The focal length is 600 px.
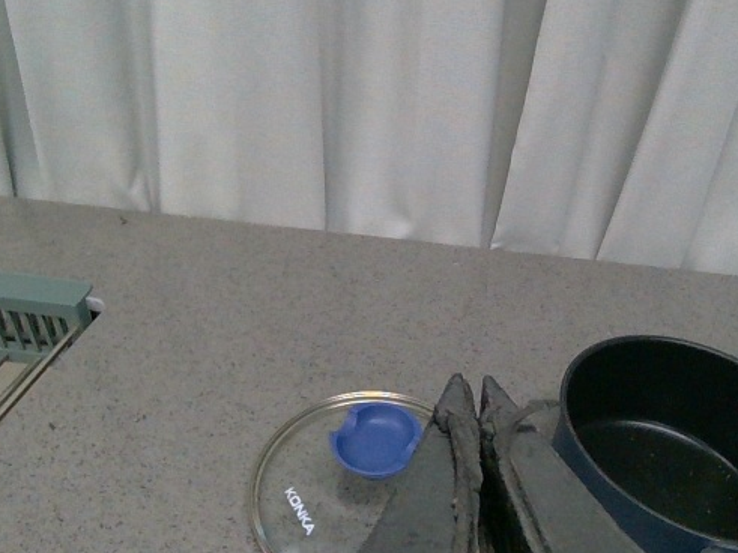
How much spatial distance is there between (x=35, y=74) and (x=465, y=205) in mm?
490

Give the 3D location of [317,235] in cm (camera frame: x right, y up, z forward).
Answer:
(-5.9, 4.9, 71.4)

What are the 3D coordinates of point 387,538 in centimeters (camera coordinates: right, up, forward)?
(0.2, -2.8, 6.4)

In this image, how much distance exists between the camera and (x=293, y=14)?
0.598 metres

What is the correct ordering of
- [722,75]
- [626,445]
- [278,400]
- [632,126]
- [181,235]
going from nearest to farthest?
[626,445] → [278,400] → [722,75] → [632,126] → [181,235]

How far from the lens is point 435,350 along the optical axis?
1.785 ft

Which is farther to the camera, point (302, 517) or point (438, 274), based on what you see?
point (438, 274)

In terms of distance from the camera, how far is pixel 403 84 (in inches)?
24.48

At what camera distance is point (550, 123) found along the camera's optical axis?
0.599m

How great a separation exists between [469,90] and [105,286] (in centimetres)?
41.7

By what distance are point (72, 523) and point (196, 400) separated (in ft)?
0.405

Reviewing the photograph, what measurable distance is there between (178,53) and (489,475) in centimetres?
65.6

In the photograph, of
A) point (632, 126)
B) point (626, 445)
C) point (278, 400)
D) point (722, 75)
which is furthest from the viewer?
point (632, 126)

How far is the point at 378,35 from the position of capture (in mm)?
603

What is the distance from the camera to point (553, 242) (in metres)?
0.690

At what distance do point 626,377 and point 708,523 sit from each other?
0.111 meters

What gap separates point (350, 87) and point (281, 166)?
0.397 feet

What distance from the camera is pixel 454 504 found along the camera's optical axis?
2.71 inches

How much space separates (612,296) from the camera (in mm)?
628

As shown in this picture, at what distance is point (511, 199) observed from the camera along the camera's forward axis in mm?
656

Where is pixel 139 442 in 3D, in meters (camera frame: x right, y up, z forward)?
(-0.168, -0.122, 0.447)

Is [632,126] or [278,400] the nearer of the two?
[278,400]
